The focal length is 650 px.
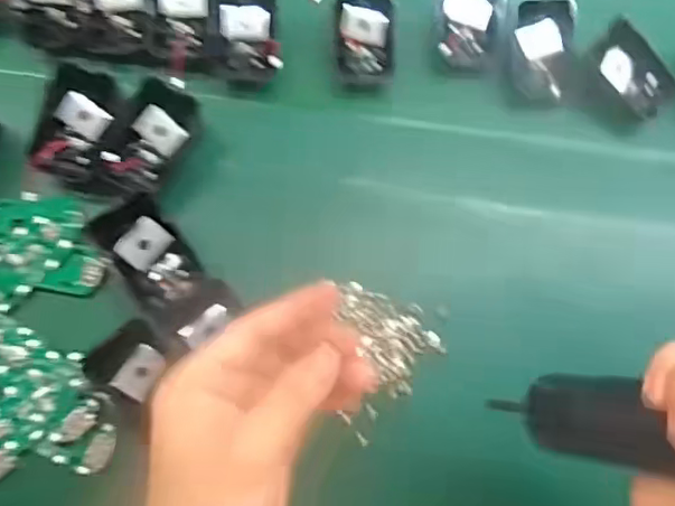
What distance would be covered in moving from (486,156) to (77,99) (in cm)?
27.9

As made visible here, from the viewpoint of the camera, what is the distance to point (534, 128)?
453 millimetres

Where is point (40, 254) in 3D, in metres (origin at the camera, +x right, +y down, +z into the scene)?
(-0.180, 0.000, 0.408)

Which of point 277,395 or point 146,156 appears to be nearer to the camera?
point 277,395

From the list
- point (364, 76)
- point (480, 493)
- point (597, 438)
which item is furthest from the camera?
point (364, 76)

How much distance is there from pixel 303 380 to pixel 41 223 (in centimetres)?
22.1

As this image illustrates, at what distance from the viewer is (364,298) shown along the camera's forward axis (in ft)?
1.346

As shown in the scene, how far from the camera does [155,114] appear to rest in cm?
41.0

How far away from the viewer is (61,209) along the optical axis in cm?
42.5

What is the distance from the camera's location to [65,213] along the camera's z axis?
1.388ft

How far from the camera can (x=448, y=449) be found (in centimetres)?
38.8

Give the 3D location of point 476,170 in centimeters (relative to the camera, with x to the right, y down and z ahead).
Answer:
(10.2, -6.1, 46.7)

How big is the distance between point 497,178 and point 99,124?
0.274 m

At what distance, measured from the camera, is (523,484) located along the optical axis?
374 millimetres

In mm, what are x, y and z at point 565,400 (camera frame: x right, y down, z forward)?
(99, 63, 280)

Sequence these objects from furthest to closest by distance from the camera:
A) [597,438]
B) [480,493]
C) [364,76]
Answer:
1. [364,76]
2. [480,493]
3. [597,438]

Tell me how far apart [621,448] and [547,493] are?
114mm

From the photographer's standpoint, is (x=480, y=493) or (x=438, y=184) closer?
(x=480, y=493)

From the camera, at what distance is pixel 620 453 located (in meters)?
0.267

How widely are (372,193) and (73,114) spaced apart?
0.205 m

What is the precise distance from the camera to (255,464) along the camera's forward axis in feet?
0.868

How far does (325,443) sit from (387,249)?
14.5cm
